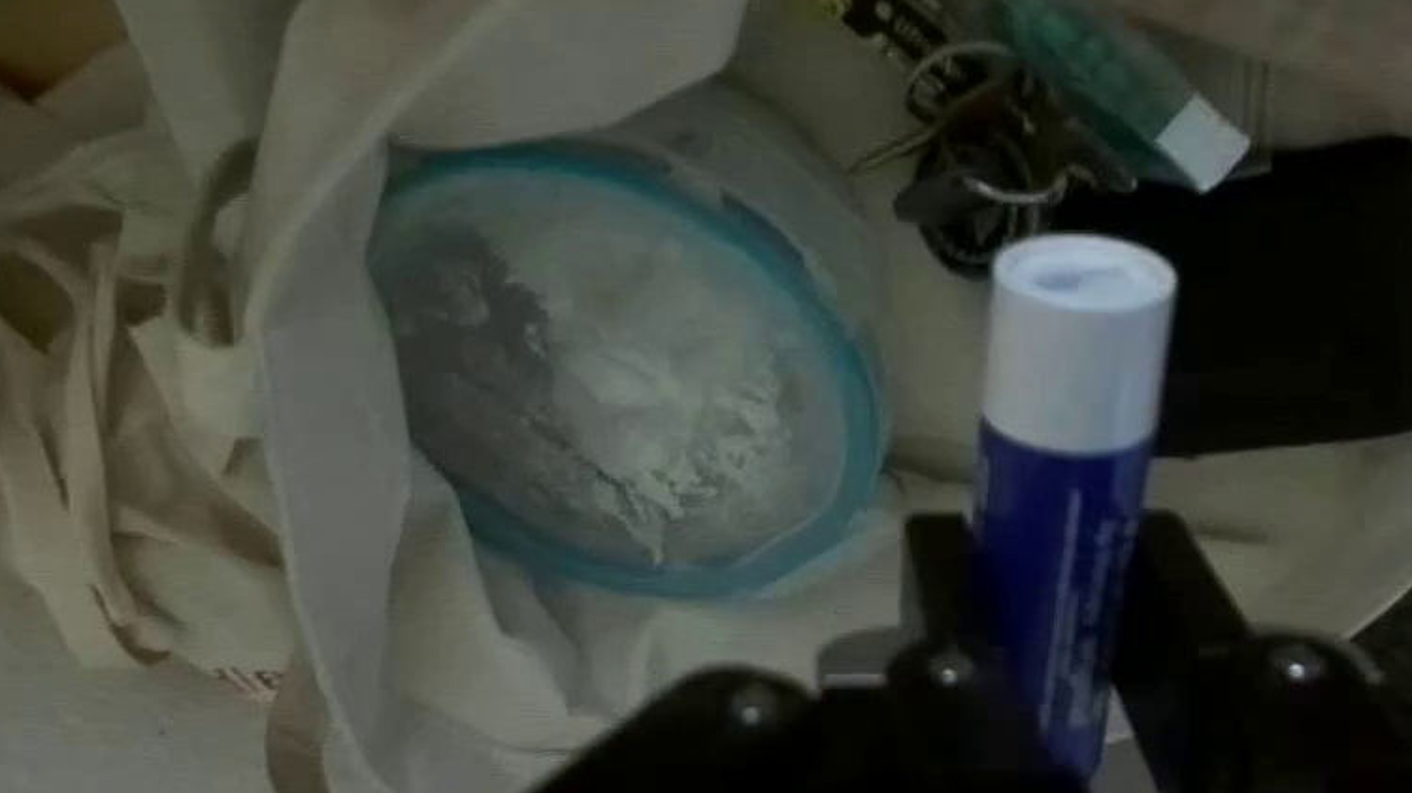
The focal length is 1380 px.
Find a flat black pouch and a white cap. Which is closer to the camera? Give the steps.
Flat black pouch: pixel (1316, 309), depth ~ 36.7 cm
White cap: pixel (1079, 355), depth ~ 13.8 cm
Depths: 13.8 < 36.7
Closer: white cap
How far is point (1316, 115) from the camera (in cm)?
34.8
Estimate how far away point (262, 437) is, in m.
0.289
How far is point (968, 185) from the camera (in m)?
0.362
